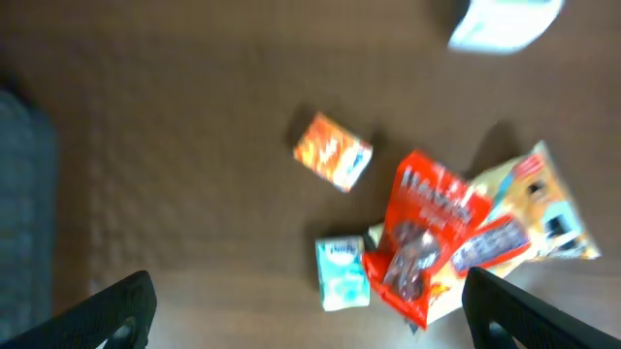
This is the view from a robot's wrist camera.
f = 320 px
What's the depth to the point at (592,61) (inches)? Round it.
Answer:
15 in
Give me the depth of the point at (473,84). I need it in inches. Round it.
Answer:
15 in
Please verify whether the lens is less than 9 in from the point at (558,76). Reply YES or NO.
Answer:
NO
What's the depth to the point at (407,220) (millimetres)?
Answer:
324 mm
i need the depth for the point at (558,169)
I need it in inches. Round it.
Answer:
15 in
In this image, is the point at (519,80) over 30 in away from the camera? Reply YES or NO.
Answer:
NO
